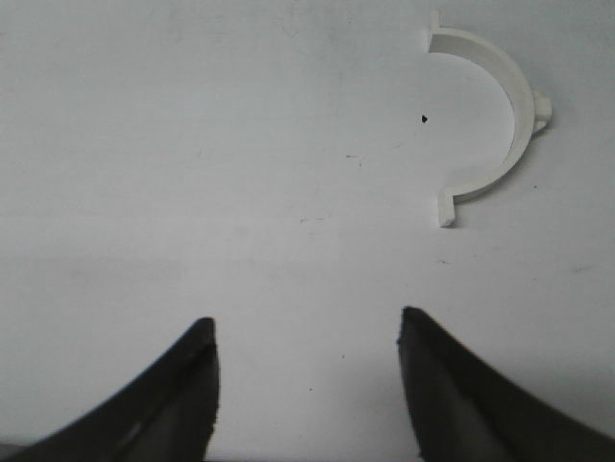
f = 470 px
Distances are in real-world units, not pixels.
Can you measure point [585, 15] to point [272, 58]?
Estimated: 0.229 m.
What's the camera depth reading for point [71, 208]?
I'd say 0.339 m.
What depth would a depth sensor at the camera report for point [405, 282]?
I'd estimate 0.304 m.
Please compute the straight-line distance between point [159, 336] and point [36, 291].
~0.093 m
